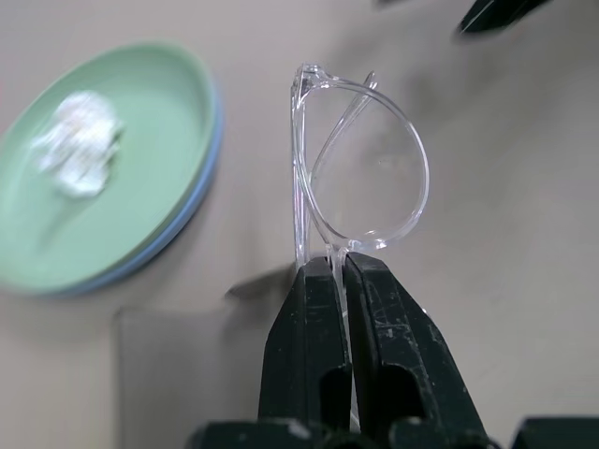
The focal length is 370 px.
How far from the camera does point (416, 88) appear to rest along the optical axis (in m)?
0.221

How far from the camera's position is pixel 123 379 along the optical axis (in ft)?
0.523

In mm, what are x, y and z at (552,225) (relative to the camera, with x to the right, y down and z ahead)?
(121, 0, 176)

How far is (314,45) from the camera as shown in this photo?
0.838ft

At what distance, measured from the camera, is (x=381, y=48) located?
239 mm

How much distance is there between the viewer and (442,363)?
62 millimetres

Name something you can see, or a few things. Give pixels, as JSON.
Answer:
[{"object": "clear glasses", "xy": [364, 178]}]

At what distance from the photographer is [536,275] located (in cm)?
17.0

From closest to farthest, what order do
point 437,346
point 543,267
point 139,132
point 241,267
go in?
point 437,346
point 543,267
point 241,267
point 139,132

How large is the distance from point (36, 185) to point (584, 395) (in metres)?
0.345

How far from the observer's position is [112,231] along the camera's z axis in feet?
0.744

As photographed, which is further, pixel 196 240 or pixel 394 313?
pixel 196 240

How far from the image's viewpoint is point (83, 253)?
0.226 meters

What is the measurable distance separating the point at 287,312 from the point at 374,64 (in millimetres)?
210

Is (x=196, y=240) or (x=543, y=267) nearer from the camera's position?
(x=543, y=267)

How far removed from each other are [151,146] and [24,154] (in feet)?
0.378

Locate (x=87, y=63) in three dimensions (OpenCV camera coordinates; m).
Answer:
(-0.175, -0.135, 0.301)

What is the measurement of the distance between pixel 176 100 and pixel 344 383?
24.6 cm
